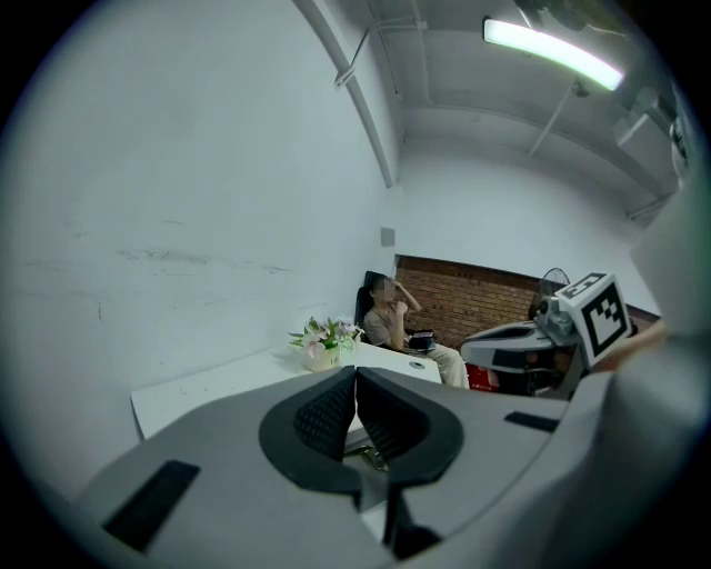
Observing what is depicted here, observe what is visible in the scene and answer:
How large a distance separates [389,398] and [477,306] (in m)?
2.199

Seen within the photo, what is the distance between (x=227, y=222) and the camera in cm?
35.3

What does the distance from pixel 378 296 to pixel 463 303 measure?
1159 millimetres

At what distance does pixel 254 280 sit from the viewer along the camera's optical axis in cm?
47.1

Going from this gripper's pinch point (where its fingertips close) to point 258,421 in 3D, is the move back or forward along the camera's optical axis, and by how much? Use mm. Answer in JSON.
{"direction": "back", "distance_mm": 65}

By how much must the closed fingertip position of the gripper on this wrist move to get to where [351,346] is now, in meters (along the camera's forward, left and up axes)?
(0.390, 0.022, -0.134)

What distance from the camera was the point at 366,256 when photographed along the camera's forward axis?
144.9 cm

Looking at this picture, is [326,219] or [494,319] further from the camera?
[494,319]

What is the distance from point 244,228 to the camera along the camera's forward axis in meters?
0.406

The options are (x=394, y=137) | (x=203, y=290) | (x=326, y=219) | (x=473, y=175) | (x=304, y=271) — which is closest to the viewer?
(x=203, y=290)

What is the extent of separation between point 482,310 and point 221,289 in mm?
2314

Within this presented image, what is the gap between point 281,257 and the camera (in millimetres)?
560

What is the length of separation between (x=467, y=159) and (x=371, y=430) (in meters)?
2.698

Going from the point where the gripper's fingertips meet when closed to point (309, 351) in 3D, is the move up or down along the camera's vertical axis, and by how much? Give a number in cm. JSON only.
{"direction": "down", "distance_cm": 13.0}

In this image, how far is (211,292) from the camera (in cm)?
34.7

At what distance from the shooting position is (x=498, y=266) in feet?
5.030

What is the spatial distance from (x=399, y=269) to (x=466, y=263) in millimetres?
774

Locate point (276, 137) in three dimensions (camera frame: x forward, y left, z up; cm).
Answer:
(40.0, 25.5, 47.4)

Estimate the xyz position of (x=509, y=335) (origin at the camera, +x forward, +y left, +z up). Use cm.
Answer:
(17.4, -20.5, -6.6)

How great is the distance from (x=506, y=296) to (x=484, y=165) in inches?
65.99

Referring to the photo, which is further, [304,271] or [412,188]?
[412,188]

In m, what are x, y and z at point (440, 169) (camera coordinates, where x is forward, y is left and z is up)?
(1.716, -1.050, 1.450)

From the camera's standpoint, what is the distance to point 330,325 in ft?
1.736

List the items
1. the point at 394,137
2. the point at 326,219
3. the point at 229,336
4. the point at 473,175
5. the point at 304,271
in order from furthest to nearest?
the point at 473,175 > the point at 394,137 > the point at 326,219 > the point at 304,271 > the point at 229,336

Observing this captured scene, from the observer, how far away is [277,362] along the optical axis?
1.607ft

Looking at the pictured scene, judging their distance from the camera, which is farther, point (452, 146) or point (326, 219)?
point (452, 146)

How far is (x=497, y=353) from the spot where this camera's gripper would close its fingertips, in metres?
0.144
